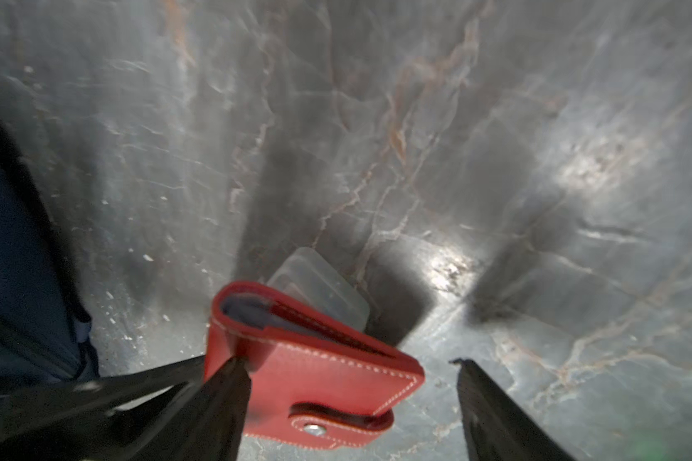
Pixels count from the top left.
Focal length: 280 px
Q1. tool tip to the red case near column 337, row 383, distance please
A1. 8mm.

